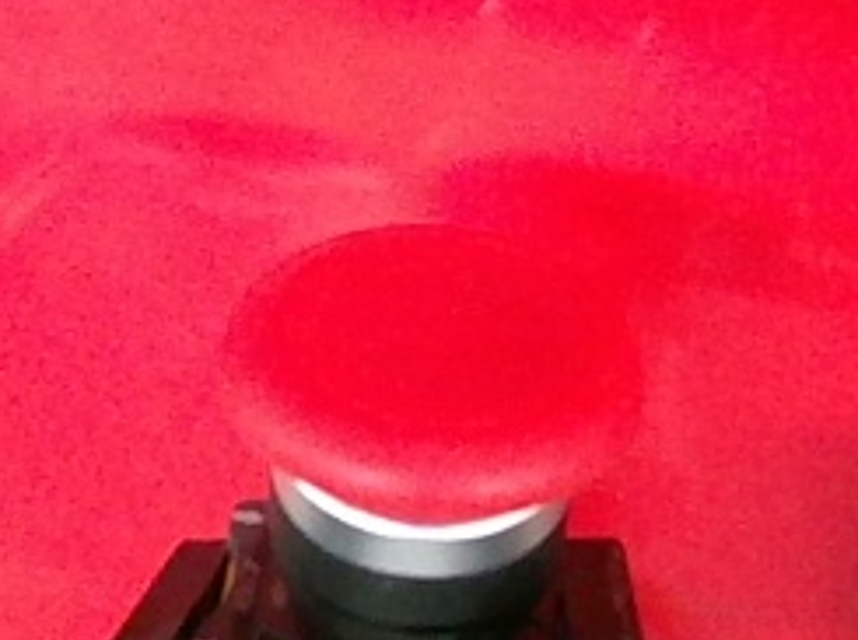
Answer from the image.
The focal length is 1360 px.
<question>open gripper how much for the red-capped button?</question>
<answer>about 38mm</answer>
<question>depth from camera for the red-capped button</question>
<answer>about 123mm</answer>
